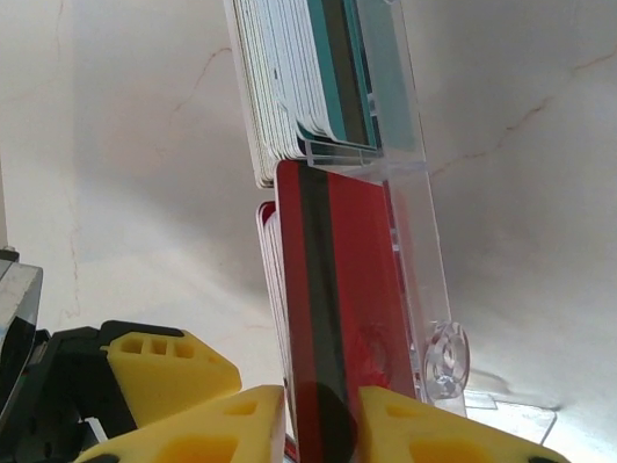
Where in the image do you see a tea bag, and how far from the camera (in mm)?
I can't answer that: there isn't a tea bag in the photo.
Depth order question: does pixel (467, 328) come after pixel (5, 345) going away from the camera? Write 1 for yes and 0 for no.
1
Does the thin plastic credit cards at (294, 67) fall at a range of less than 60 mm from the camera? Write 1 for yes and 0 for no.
0
